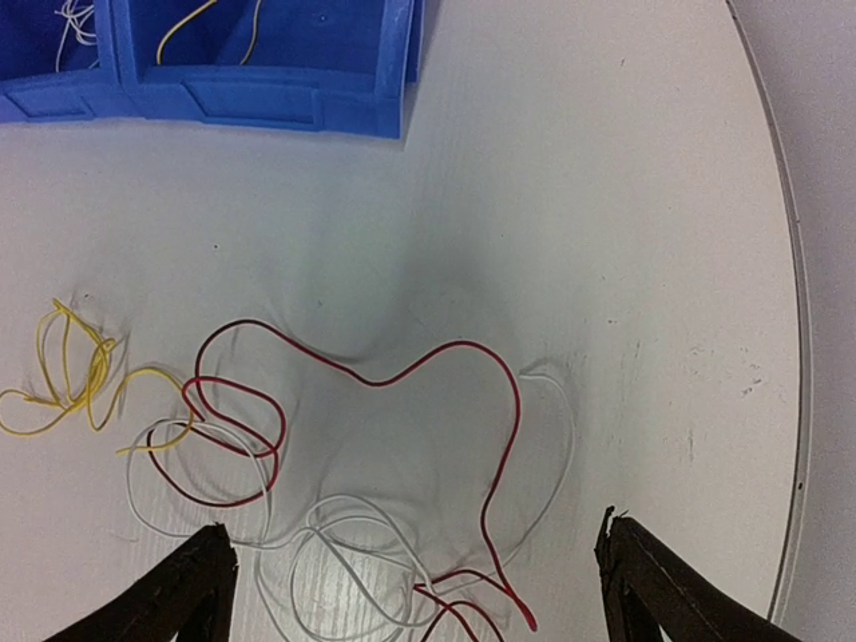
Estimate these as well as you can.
[request] What move in the plane normal to the approach direction makes the tool tip face the three-compartment blue bin @ 289,56 head-on? No need to be exact.
[reply] 8 centimetres to the left, 13 centimetres up
[request] How far forward must the end effector still travel before its fingertips draw even with the three-compartment blue bin @ 289,56? No need to be exact.
[reply] 25 centimetres
